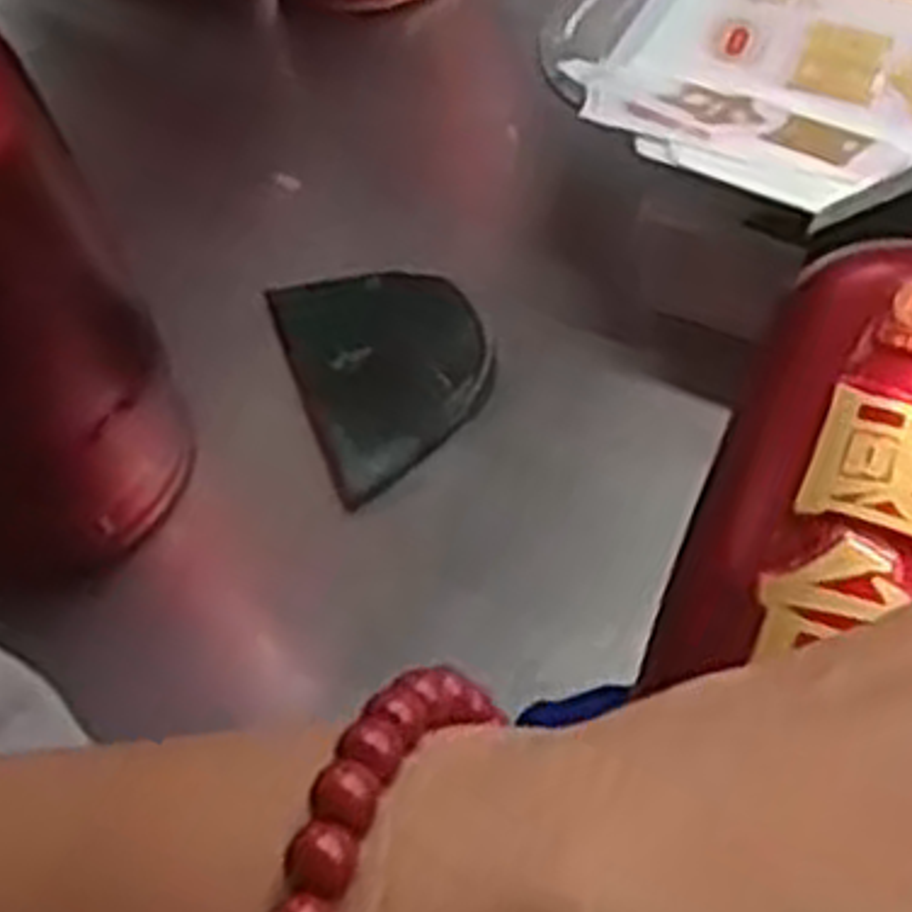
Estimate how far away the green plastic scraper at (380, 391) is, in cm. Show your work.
Edge pixels: (276, 288), (359, 510)
Actual size ≈ 7.3 cm
Size in the image = √((359 - 276)² + (510 - 288)²) = 237 px
Focal length ≈ 1650 px
Distance from the camera = focal length · actual size / size in the image = 1650 · 7.3 / 237 = 50.8 cm
